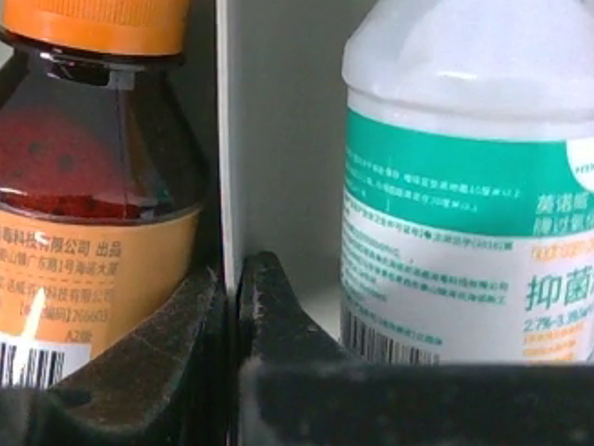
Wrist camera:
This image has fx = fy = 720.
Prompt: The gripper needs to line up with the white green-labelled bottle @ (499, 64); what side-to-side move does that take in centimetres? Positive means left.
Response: -3.4

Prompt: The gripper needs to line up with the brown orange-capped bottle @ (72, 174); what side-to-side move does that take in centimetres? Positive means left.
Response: +2.6

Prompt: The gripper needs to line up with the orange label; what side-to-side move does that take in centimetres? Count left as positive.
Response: +3.2

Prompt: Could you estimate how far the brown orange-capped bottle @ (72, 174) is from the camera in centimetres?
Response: 10.6

